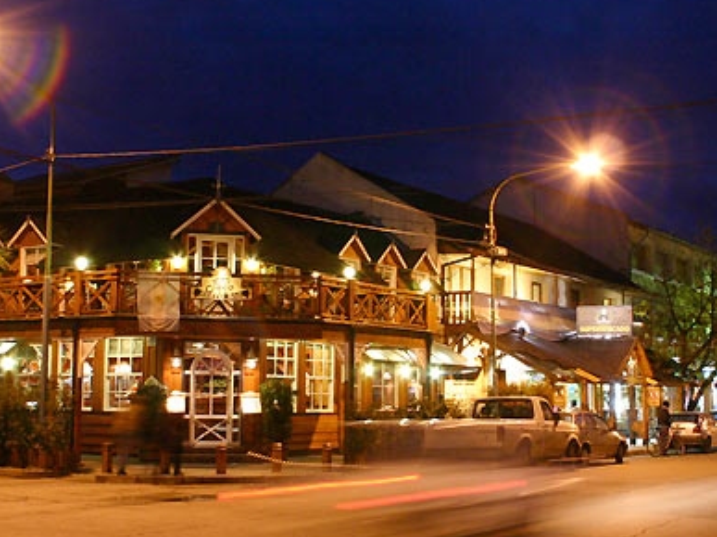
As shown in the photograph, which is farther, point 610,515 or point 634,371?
point 634,371

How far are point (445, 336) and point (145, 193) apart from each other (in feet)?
36.8

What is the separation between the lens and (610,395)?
49465 millimetres

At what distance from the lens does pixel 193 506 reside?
18.2 m

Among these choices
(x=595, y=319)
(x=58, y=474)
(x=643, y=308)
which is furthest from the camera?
(x=643, y=308)

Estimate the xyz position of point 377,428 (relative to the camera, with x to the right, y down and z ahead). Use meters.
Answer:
(0.45, 3.88, 27.19)

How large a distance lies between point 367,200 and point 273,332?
1245cm

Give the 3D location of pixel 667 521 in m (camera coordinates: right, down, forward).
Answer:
(4.34, 3.55, 15.66)

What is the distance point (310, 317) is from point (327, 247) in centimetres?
522

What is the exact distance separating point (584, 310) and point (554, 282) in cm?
425

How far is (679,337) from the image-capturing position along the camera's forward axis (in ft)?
169

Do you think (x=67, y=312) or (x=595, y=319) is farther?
(x=595, y=319)

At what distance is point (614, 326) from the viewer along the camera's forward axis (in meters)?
42.1

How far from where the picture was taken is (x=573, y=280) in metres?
47.4

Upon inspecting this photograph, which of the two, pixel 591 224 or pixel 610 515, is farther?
pixel 591 224

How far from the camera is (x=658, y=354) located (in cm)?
5080

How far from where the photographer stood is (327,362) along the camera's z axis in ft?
108

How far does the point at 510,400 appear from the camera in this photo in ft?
88.7

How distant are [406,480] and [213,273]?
920 centimetres

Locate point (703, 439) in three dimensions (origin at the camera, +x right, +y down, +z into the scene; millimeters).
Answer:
(11778, 5858, 38131)

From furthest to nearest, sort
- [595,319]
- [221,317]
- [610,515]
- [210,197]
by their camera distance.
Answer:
[595,319] → [210,197] → [221,317] → [610,515]

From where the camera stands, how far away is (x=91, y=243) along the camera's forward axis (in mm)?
33792

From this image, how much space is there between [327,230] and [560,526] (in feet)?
74.0
